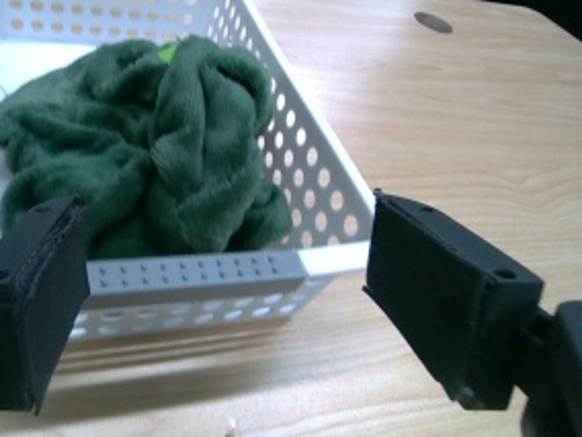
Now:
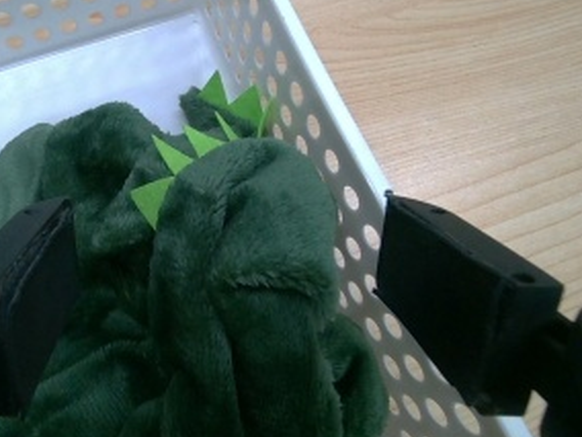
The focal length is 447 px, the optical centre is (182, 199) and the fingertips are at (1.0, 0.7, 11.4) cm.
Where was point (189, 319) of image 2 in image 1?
[185, 84]
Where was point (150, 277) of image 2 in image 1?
[164, 76]
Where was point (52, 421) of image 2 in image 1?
[60, 174]
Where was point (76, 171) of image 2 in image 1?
[115, 60]
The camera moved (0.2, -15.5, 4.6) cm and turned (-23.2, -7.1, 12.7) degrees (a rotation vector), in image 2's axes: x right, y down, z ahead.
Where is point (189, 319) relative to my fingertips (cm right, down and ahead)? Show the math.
Match in image 1: (185, 84)
Lens distortion: small
Without the rotation = (185, 84) rotated by (23.2, 7.1, -12.7) degrees = (193, -150)
Shift in y = -150 - 319 = -469 px
Pixels from centre = -150 - 199 = -349 px
Depth = (focal length * move down - pixels from centre * move ahead) / shift = (447 * (-15.5) - (-349) * 4.6) / (-469) = (-6928.5 - (-1605.4)) / (-469) = -5323.1 / (-469) = 11.3 cm
Right of the camera = (x - centre x) * depth / focal length = (189 - 182) * 11.3 / 447 = 0.2 cm
Down from the camera = (y - centre y) * depth / focal length = (319 - 199) * 11.3 / 447 = 3.0 cm
Offset = (right, down, depth) - fingertips = (0.2, 3.0, 11.3) - (1.0, 0.7, 11.4) = (-0.8, 2.3, -0.1) cm
Between the fingers? no
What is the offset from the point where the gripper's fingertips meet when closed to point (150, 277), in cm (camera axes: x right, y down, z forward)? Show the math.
Match in image 1: (164, 76)
Lens distortion: small
Without the rotation = (164, 76) rotated by (23.2, 7.1, -12.7) degrees = (166, -153)
Shift in y = -153 - 277 = -430 px
Pixels from centre = -153 - 199 = -352 px
Depth = (focal length * move down - pixels from centre * move ahead) / shift = (447 * (-15.5) - (-352) * 4.6) / (-430) = (-6928.5 - (-1619.2)) / (-430) = -5309.3 / (-430) = 12.3 cm
Right of the camera = (x - centre x) * depth / focal length = (150 - 182) * 12.3 / 447 = -0.9 cm
Down from the camera = (y - centre y) * depth / focal length = (277 - 199) * 12.3 / 447 = 2.1 cm
Offset = (right, down, depth) - fingertips = (-0.9, 2.1, 12.3) - (1.0, 0.7, 11.4) = (-1.9, 1.4, 0.9) cm
Between the fingers? maybe
